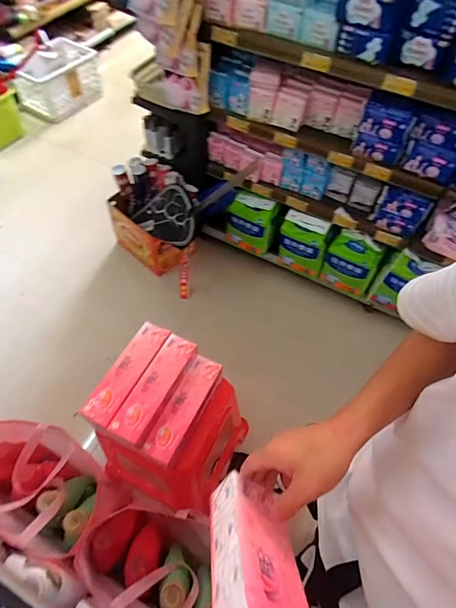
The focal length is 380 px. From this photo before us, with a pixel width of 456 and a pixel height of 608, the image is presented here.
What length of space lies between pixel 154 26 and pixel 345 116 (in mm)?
641

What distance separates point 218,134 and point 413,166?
0.73 metres

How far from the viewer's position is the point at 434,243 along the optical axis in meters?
1.32

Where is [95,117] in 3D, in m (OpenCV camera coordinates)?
(-0.708, -0.992, 2.004)

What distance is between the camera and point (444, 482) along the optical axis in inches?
12.01

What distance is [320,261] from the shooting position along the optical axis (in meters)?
1.54

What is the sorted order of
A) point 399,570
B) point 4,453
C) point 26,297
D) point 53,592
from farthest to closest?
point 26,297
point 4,453
point 53,592
point 399,570

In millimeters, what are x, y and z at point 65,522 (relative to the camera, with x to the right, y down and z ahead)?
(-432, 581, 1003)

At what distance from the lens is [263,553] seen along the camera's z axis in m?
0.36

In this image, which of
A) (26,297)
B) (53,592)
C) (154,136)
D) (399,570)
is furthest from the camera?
(26,297)

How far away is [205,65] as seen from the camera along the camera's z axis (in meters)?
1.19

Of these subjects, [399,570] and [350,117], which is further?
[350,117]

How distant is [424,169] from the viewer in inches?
45.71

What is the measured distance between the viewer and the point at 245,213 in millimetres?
1551

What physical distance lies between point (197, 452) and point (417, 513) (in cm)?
67.6

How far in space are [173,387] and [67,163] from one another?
1.64 meters

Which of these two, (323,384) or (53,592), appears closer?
(53,592)

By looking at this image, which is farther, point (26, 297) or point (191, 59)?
point (26, 297)

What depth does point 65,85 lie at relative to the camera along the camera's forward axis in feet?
7.11

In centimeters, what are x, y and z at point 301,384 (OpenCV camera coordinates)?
(37.8, 41.3, 193.2)

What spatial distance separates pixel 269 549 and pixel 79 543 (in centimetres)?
77.7

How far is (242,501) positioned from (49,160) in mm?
2058

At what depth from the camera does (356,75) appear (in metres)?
1.04
